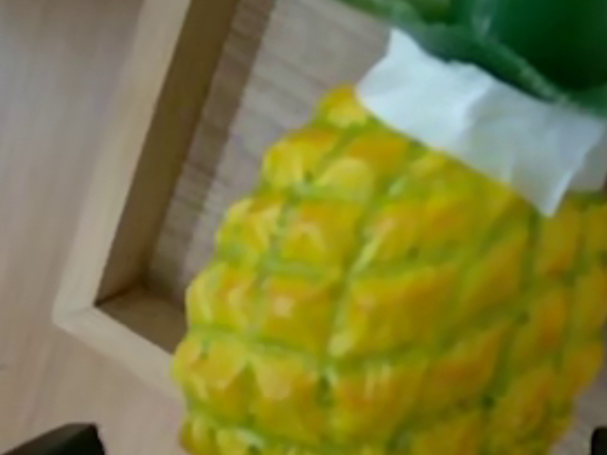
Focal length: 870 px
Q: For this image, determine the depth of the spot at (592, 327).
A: 106 millimeters
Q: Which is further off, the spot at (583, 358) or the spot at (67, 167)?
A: the spot at (67, 167)
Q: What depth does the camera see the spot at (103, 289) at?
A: 173 millimeters
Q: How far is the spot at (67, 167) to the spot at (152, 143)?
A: 45 millimeters
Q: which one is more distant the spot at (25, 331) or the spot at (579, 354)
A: the spot at (25, 331)
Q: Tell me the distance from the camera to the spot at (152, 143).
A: 161 millimeters
